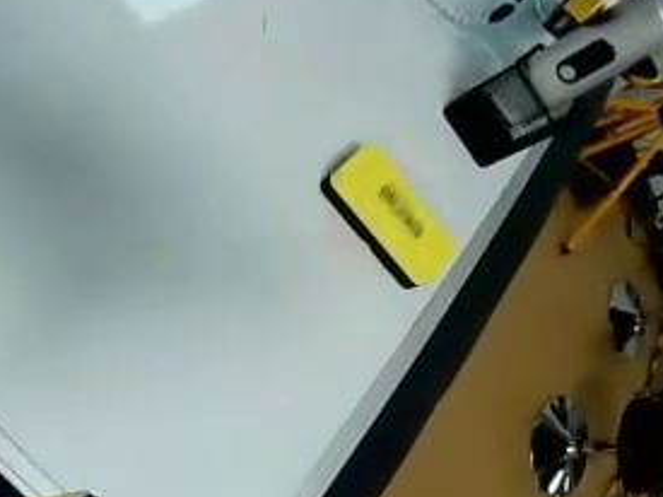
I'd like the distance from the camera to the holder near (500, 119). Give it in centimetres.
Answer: 44.6cm
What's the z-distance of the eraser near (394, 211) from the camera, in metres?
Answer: 0.371m
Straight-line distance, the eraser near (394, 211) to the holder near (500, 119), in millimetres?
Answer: 159mm
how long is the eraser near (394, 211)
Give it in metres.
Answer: 0.116m
